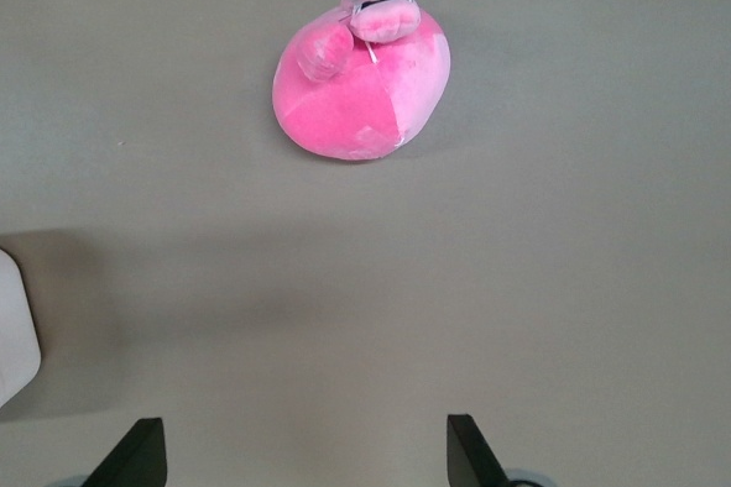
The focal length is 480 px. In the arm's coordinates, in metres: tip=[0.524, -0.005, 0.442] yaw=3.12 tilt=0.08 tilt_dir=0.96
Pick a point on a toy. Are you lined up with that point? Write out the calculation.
Toy: pixel (361, 76)
Spot straight below the gripper: (342, 233)
Offset right in the picture ~ 0.022 m
Offset up in the picture ~ 0.164 m
Picture right, in the arm's axes = (cos(yaw), sin(yaw)) = (cos(3.12), sin(3.12)) = (-1.000, 0.022)
Picture up, in the arm's axes = (-sin(yaw), cos(yaw)) = (-0.022, -1.000)
Move = offset right * picture right + offset up * picture up = 0.022 * (-1.000, 0.022) + 0.164 * (-0.022, -1.000) = (-0.026, -0.164) m
New position = tip + move = (0.524, -0.005) + (-0.026, -0.164) = (0.498, -0.169) m
Length of the move = sqrt((-0.026)**2 + (-0.164)**2) = 0.166 m
Lined up (within 0.02 m)? 0.166 >= 0.02, so no
